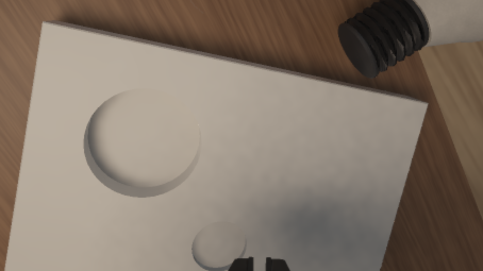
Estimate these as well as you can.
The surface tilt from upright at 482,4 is 57 degrees.
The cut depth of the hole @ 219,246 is 0.3 centimetres.
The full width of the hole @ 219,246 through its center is 2.3 centimetres.
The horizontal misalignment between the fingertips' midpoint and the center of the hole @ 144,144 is 4.5 centimetres.
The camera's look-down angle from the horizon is 71 degrees.
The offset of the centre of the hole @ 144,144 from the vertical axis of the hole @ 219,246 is 5.4 centimetres.
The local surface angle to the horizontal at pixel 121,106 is 0 degrees.
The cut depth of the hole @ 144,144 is 1.0 centimetres.
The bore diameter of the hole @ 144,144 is 4.3 centimetres.
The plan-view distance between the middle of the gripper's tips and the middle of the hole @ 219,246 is 1.9 centimetres.
